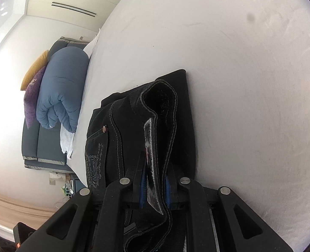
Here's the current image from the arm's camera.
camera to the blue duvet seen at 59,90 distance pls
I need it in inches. 32.0 in
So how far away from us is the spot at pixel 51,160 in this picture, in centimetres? 144.0 cm
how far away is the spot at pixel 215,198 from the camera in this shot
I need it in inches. 2.7 in
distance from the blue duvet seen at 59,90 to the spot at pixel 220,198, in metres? 1.130 m
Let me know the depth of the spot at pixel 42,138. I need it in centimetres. 141.1 cm
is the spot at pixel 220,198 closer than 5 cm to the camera no
